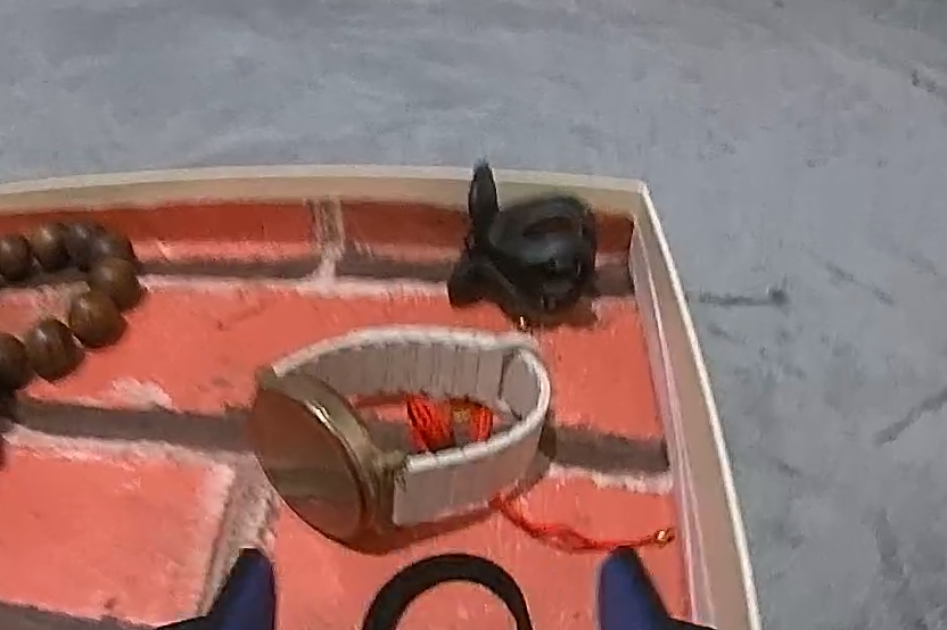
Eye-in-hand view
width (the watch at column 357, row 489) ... 79 millimeters
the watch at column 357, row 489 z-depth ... 161 millimeters
